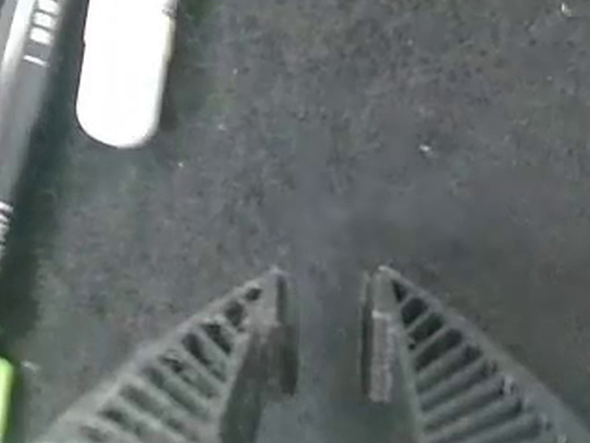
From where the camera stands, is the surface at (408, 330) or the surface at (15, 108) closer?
The surface at (408, 330)
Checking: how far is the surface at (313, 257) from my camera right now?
Roughly 0.151 metres
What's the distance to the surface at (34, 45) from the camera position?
Roughly 0.148 metres
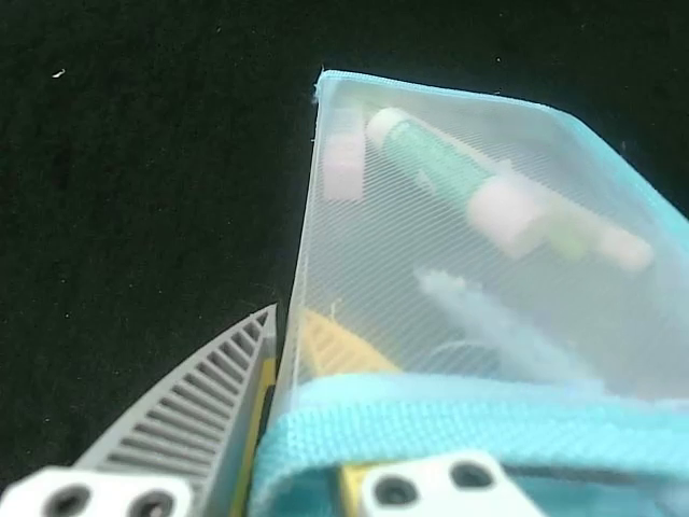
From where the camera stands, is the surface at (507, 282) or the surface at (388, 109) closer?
The surface at (507, 282)
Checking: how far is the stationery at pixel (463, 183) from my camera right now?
Roughly 0.258 metres
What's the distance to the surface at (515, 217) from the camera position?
Roughly 0.252 metres
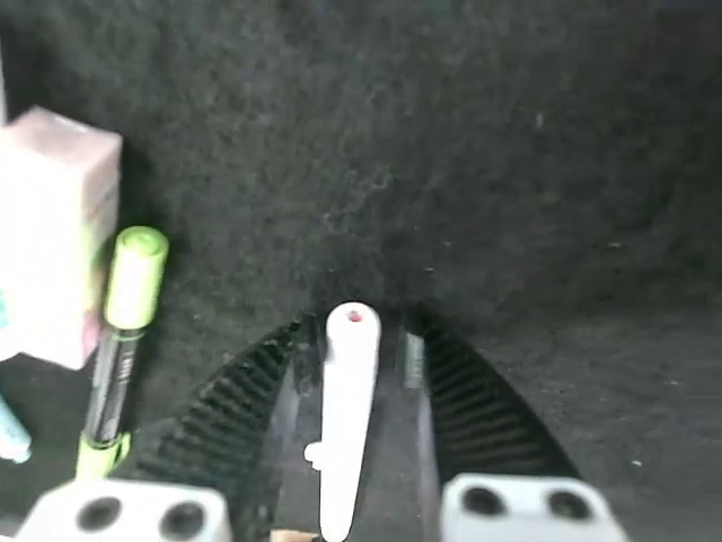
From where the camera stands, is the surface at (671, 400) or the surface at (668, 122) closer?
The surface at (668, 122)
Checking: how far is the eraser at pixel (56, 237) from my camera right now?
Roughly 0.100 metres
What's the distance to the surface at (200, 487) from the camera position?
Roughly 0.082 metres
